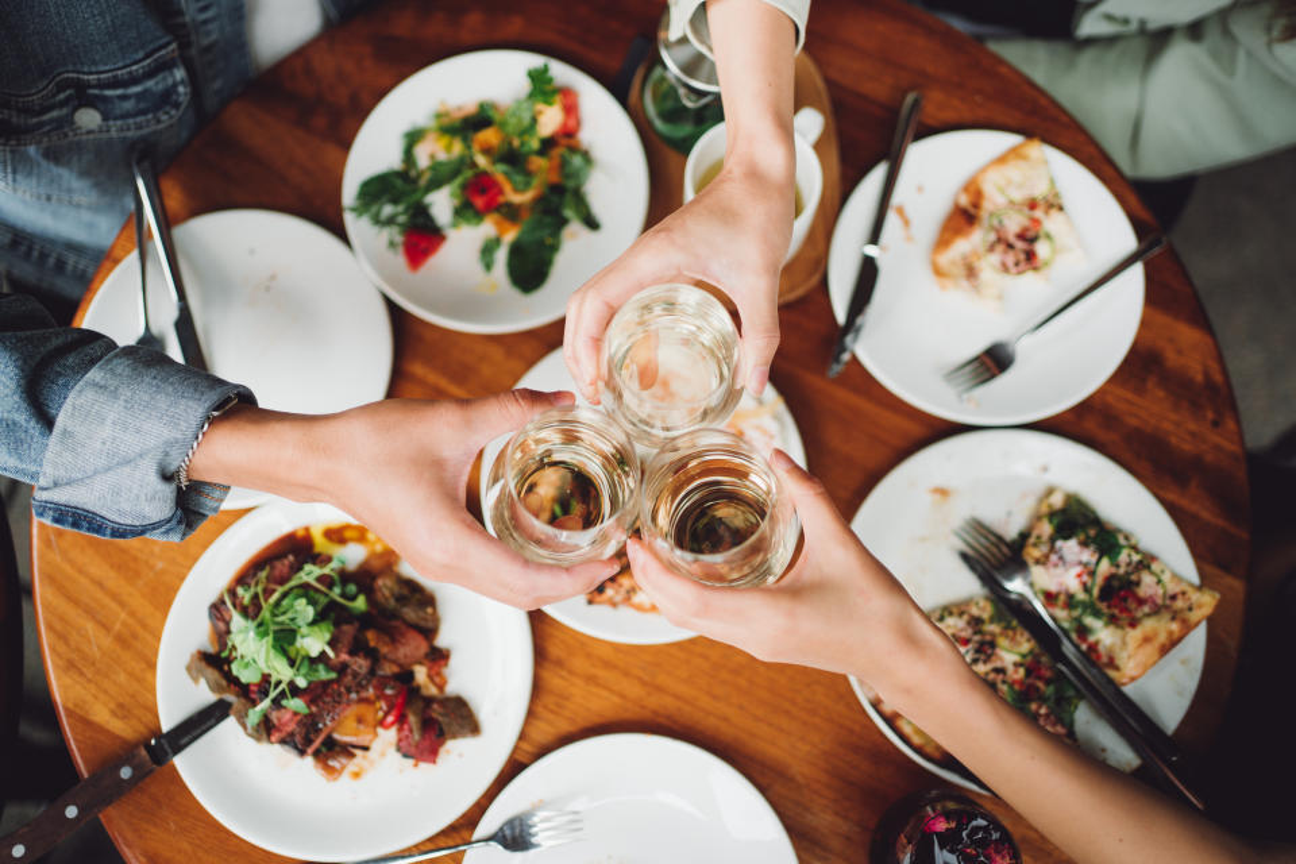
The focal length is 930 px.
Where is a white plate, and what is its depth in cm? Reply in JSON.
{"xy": [1010, 508], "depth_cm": 67.6}
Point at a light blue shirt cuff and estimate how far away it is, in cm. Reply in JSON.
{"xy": [130, 448], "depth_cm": 56.4}
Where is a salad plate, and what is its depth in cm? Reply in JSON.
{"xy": [471, 199], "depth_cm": 70.5}
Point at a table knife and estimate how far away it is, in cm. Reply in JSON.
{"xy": [876, 236], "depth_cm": 68.7}
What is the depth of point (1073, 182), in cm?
72.6
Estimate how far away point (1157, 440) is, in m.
0.69
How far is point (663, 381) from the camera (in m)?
0.62
